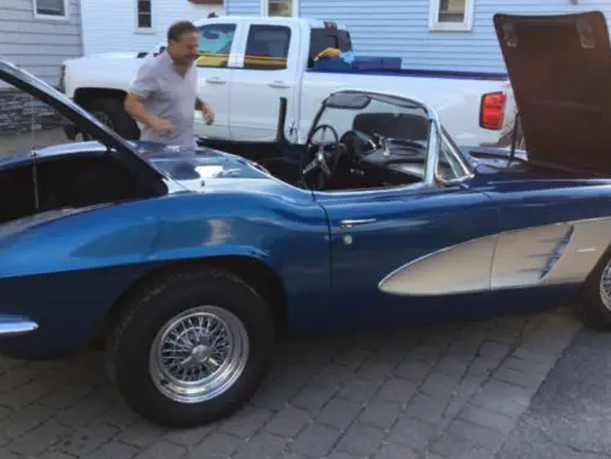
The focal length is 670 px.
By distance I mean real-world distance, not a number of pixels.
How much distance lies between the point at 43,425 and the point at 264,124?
6220mm

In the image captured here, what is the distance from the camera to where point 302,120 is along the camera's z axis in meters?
8.44

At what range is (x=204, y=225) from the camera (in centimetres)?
279

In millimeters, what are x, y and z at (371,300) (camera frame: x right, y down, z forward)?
(317, 340, 3214)

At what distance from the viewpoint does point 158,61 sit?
15.4ft

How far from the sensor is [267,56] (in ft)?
28.7

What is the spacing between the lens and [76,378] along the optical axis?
11.2ft

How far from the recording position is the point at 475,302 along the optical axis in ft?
11.4

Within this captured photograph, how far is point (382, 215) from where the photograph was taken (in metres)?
3.16

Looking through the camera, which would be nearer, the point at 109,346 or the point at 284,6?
the point at 109,346

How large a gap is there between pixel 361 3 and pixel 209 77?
667 centimetres

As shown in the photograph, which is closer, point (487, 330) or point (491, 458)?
point (491, 458)

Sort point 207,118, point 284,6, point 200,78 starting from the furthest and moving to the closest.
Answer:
point 284,6
point 200,78
point 207,118

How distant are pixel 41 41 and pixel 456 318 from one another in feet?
37.3

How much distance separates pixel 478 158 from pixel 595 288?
1.15 meters

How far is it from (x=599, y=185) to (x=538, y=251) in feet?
1.95

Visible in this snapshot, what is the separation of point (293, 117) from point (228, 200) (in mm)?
5791

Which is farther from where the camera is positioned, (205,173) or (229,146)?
(229,146)

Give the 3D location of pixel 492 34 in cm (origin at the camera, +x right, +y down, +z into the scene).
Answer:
(370, -384, 1328)

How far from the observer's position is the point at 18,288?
253cm

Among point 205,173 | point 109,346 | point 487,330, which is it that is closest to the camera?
point 109,346

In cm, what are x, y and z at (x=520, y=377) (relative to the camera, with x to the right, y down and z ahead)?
(114, 78, 353)

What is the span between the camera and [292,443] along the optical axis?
2.90 meters
